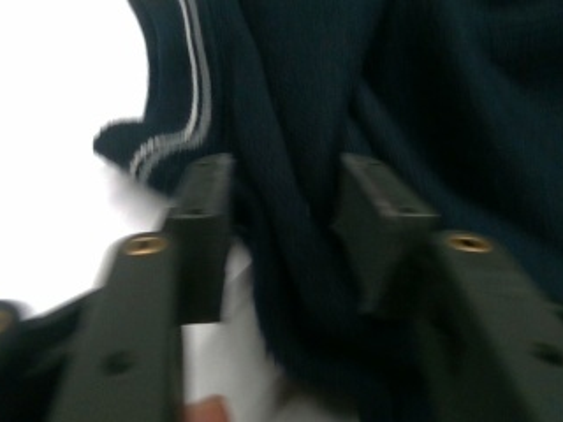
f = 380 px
Q1. depth of the surface at 14,366
(Unit: inches) Just the number.
A1. 2.3

Q2. Which is at less depth: the surface at 407,99 or the surface at 203,180?
A2. surface at 203,180

Q3. how far the surface at 402,99 from the surface at 278,18
(Unit: inches) Just the number.
A3. 2.3

Q4. Could you check if the surface at 278,18 is closer to the camera than 10 inches?
A4. Yes.

Q5. Which is farther from the spot the photo was taken from, the surface at 402,99 or the surface at 541,196?
A5. surface at 402,99

Q6. Under 5 inches from the camera, the surface at 467,257?
A6. Yes.

